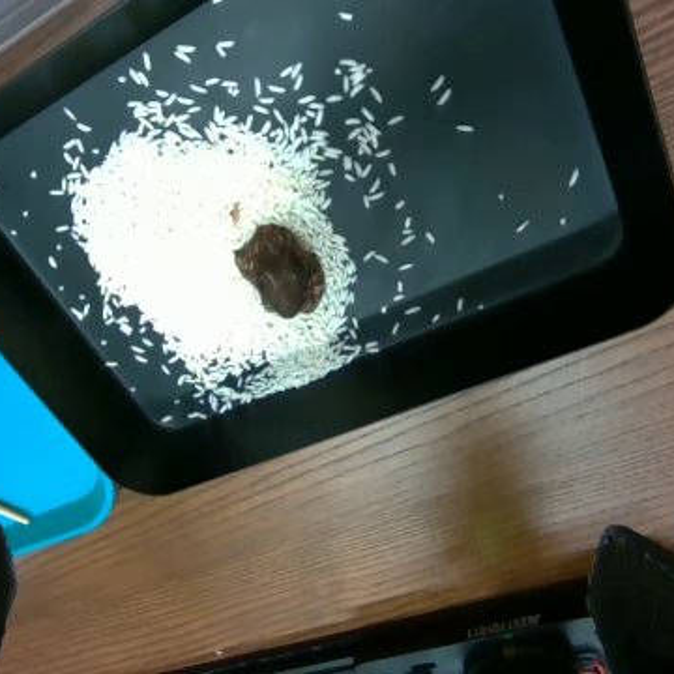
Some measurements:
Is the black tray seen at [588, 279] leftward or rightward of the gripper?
right
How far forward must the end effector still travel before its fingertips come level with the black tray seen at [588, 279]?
17.4 cm
